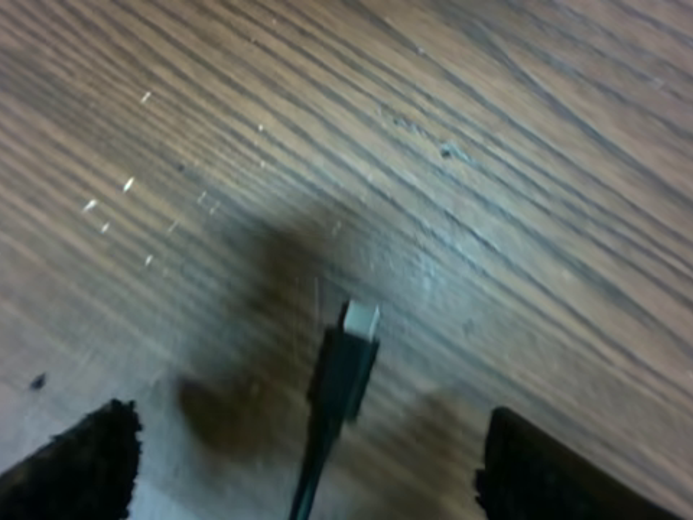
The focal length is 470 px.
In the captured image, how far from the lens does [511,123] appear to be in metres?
0.124

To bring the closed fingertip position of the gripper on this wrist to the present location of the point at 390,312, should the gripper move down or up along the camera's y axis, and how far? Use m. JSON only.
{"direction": "up", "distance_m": 0.021}

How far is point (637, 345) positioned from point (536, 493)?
0.215 ft

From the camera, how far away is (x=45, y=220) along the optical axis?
0.113m

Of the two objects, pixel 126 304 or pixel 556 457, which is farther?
pixel 126 304

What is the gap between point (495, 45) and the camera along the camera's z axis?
12.4 cm

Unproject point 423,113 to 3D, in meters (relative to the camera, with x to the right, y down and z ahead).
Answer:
(0.020, -0.038, 0.122)

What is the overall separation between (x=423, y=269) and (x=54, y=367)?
9.6 cm

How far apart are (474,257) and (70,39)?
0.389ft

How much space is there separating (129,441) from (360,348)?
0.183 feet

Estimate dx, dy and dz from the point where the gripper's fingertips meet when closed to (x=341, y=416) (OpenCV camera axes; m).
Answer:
(0.005, 0.005, 0.022)

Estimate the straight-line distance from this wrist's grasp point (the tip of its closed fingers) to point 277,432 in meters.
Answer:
0.025

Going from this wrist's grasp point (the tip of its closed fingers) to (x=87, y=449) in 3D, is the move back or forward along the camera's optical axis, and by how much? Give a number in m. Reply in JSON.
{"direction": "back", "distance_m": 0.024}

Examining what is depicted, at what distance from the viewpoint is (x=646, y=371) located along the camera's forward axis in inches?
4.85

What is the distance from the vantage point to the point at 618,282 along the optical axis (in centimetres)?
12.4

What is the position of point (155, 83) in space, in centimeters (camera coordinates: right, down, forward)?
(-4.9, -4.6, 11.7)

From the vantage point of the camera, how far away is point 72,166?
11.4 cm

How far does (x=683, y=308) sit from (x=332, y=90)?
0.106 m

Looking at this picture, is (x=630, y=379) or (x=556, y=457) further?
(x=630, y=379)

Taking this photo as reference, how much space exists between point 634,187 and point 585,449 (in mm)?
69

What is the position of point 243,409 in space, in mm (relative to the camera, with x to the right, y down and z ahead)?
(-26, 37, 115)

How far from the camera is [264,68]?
11.9 centimetres

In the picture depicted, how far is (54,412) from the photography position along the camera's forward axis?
0.111m

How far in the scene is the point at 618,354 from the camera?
123 mm

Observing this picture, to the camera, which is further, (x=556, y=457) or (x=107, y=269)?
(x=107, y=269)
